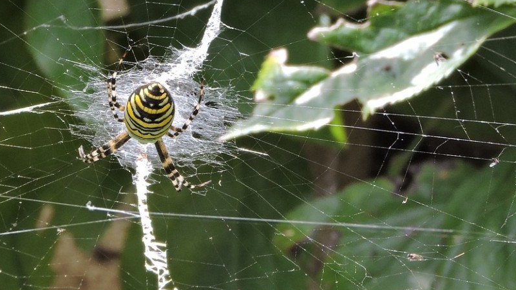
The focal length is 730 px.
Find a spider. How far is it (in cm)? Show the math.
Pixel: (146, 123)
Opposite edges: (109, 78), (198, 186)
Apparent span = √((198 - 109)² + (186 - 78)²) = 140 px
True span ≈ 2.9 cm
Depth = focal length · true span / apparent span = 730 · 2.9 / 140 = 15.1 cm
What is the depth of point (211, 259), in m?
0.142
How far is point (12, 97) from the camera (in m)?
0.139
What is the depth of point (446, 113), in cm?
12.3
